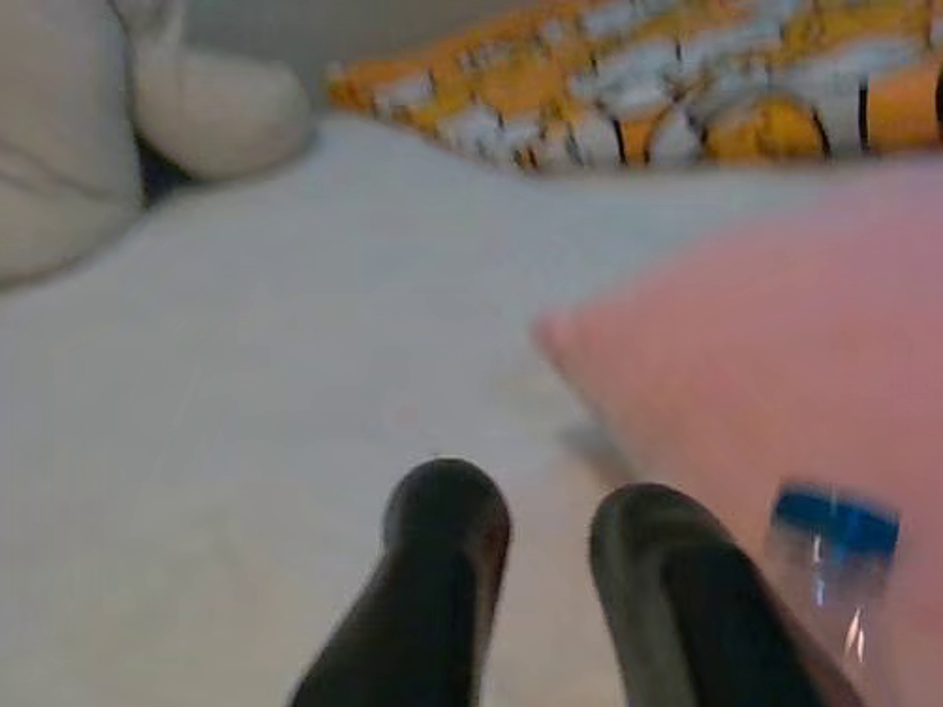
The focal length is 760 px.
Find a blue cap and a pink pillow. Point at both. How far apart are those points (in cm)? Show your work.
Blue cap: pixel (861, 527), depth ~ 17.7 cm
Pink pillow: pixel (878, 343), depth ~ 22.5 cm
Offset in the image plane ~ 5.7 cm
Depth offset = 22.5 - 17.7 = 4.8 cm
Total distance = sqrt(offset in the image plane**2 + depth offset**2) = sqrt(5.7**2 + 4.8**2) = 7.5 cm
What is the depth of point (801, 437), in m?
0.22
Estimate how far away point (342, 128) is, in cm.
97.6
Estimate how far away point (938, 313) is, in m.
0.22
